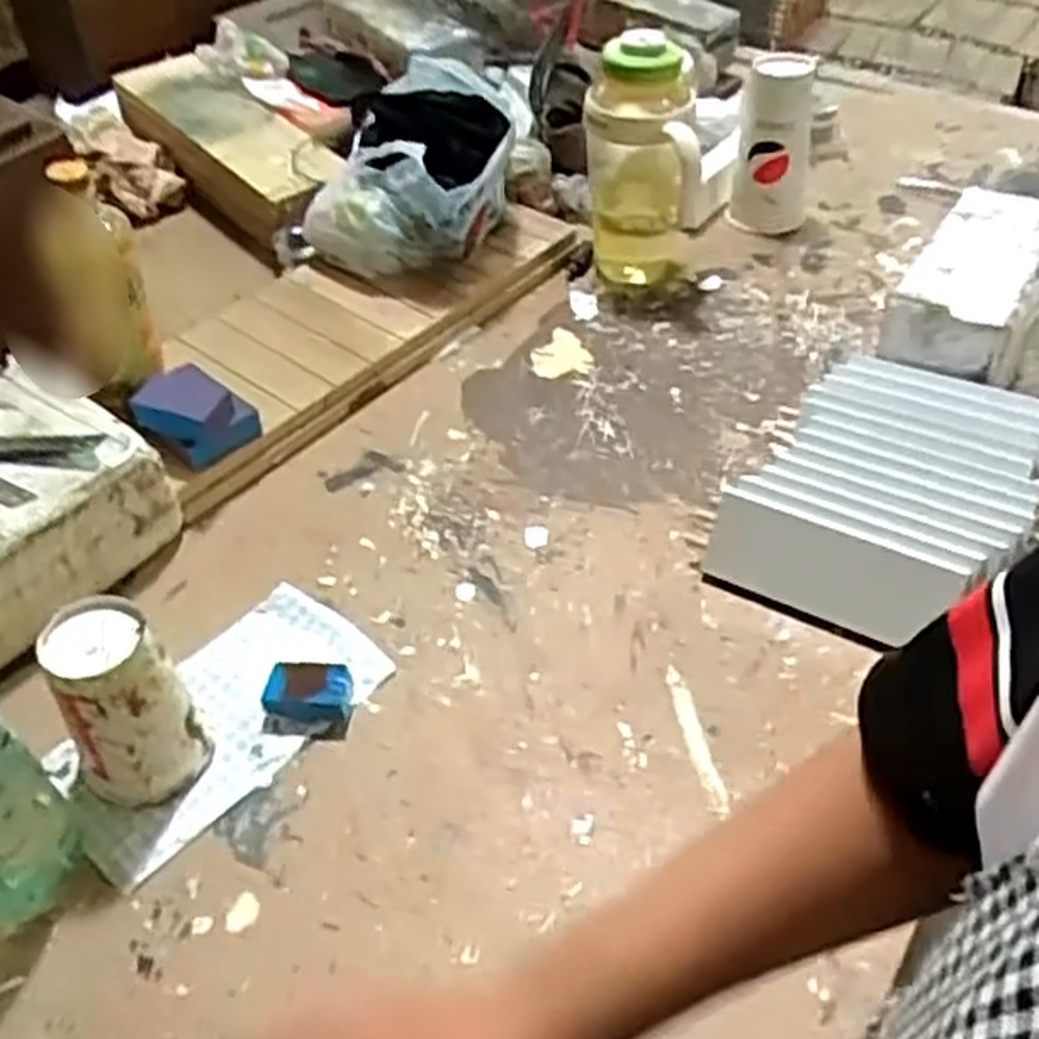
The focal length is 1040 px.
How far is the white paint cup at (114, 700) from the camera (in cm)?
64.4
